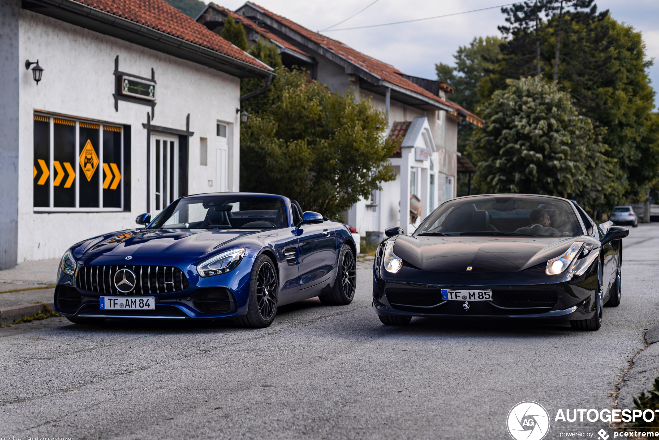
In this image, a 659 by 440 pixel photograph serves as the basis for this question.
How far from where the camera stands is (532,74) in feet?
168

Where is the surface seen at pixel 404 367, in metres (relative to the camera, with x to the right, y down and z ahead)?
(0.53, 1.04, 5.43)

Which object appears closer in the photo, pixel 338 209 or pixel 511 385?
pixel 511 385

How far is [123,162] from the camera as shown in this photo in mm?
15421

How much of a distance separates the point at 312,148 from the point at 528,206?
11.5m

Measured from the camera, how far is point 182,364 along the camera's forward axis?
5.63 m

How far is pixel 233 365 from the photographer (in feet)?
18.3

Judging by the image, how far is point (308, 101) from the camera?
19598 mm

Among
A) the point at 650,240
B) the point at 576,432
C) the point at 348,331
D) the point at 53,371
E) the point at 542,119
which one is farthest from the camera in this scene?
the point at 542,119

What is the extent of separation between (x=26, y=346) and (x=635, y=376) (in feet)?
15.7

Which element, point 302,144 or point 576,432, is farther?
point 302,144

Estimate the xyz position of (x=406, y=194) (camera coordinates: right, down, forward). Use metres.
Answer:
(2.81, -0.93, 27.91)

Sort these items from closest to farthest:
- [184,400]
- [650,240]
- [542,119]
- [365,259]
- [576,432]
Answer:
1. [576,432]
2. [184,400]
3. [365,259]
4. [650,240]
5. [542,119]

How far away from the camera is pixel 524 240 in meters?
7.27

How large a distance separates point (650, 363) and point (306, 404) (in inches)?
100

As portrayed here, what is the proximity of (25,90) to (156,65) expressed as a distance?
4078 millimetres

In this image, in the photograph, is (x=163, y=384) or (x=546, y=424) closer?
(x=546, y=424)

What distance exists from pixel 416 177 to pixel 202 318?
23.5 m

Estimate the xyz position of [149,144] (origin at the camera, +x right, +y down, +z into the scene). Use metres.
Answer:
(-3.77, -1.58, 16.03)

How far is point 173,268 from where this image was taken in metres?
6.84

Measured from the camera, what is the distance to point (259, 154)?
64.2 feet

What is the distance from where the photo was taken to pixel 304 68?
23490 millimetres

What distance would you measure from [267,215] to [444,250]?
2.33 meters
